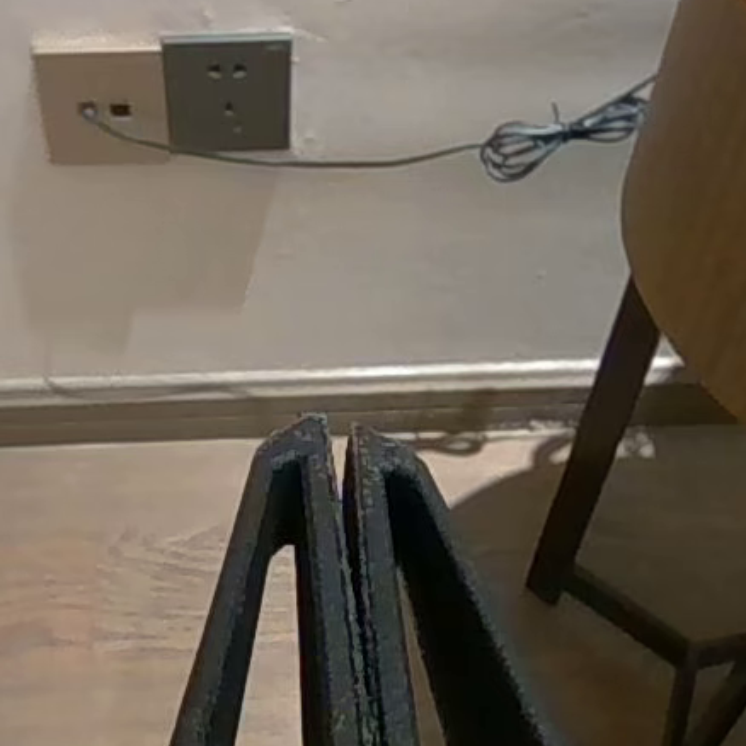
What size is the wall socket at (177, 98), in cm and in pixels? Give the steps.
Real span ≈ 17.5 cm
Opposite edges: (39, 108), (291, 91)
Span in pixels = sqrt((291 - 39)^2 + (108 - 91)^2) = 253 px
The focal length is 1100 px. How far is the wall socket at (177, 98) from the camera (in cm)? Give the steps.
Distance from the camera = focal length * real span / span in pixels = 1100 * 17.5 / 253 = 76.1 cm
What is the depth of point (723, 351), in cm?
48.7
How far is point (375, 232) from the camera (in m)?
0.875
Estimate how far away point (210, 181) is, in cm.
82.4
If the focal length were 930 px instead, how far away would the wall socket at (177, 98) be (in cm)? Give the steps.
Distance from the camera = focal length * real span / span in pixels = 930 * 17.5 / 253 = 64.3 cm
